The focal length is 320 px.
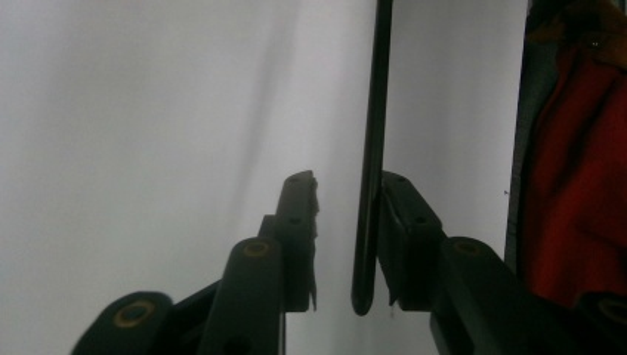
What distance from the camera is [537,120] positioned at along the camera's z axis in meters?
0.26

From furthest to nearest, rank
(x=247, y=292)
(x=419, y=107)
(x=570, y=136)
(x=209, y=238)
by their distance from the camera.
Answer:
(x=570, y=136) > (x=419, y=107) > (x=209, y=238) > (x=247, y=292)

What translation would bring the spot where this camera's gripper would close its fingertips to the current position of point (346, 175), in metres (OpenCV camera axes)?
(0.008, -0.009, 0.058)

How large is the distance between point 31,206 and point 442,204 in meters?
0.21

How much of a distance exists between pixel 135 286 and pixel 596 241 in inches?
10.99

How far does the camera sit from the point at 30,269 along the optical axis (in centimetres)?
14.8

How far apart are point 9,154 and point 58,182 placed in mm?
27

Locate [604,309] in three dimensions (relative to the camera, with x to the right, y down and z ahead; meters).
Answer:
(0.053, 0.024, 0.058)

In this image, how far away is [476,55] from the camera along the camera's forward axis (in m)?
0.19

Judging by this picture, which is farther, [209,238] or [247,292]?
[209,238]

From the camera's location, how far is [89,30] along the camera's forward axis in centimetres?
17.0

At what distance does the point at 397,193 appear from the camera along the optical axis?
93 millimetres

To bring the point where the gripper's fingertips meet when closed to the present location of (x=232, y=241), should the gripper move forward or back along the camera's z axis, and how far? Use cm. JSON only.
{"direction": "forward", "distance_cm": 4.6}

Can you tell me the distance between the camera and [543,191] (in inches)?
8.75

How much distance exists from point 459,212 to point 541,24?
0.34 m

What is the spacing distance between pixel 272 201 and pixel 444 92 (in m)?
0.12

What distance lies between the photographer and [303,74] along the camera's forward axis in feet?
0.58

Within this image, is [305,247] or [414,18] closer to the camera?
[305,247]

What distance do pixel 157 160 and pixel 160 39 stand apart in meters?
0.07

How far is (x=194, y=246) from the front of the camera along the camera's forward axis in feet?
0.52

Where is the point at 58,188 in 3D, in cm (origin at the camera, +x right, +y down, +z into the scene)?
(-12.5, 0.5, 15.5)

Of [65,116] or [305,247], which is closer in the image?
[305,247]

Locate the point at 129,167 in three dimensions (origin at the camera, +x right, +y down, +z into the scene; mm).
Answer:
(-93, -5, 160)

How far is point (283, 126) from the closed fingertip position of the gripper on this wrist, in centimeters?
7.3

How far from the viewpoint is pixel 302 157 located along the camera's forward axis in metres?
0.17

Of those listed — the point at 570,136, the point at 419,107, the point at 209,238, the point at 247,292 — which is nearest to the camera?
the point at 247,292

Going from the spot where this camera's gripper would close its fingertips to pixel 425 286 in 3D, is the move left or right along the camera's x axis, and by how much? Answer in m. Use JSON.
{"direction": "right", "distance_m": 0.018}
